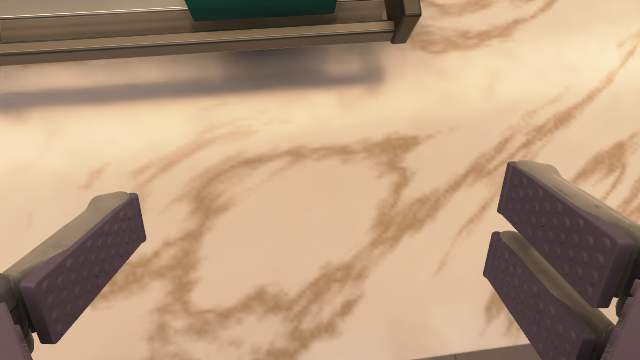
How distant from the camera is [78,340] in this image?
205mm

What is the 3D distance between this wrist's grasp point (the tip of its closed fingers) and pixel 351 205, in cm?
10.0

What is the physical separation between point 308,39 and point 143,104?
0.108m

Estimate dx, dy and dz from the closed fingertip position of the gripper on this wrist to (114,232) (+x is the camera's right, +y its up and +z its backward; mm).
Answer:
(-61, -3, 17)

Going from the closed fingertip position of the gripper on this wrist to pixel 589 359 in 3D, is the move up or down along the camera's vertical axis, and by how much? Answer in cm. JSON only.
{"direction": "down", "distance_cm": 3.2}

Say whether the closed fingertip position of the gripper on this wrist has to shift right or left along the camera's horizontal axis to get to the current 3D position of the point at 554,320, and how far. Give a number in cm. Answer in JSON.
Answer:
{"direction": "right", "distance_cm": 6.1}

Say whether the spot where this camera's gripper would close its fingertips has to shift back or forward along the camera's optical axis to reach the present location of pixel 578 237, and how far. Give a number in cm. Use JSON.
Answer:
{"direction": "back", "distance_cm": 4.1}

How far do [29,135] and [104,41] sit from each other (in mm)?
79

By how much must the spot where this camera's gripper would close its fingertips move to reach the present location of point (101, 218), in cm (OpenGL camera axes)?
(-6.3, 0.2, 2.1)

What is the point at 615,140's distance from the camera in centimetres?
24.7

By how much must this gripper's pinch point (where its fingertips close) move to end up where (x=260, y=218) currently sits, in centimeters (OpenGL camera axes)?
(-3.5, -1.0, -9.3)

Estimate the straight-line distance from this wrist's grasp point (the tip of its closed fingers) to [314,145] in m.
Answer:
0.108

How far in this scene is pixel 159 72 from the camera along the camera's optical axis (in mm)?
233

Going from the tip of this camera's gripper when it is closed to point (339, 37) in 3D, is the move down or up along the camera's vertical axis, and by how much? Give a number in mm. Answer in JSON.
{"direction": "up", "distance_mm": 92}

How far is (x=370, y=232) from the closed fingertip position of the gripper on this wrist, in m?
0.102

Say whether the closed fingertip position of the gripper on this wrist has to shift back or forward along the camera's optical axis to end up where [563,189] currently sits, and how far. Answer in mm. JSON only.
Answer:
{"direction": "back", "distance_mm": 31}

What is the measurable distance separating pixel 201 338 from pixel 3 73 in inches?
7.76

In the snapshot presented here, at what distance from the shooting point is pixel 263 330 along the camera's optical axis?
0.212 metres

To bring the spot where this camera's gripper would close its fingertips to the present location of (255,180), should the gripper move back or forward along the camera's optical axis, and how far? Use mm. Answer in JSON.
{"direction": "forward", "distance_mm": 96}

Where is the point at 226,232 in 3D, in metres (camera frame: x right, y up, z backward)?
(-0.055, -0.031, -0.220)
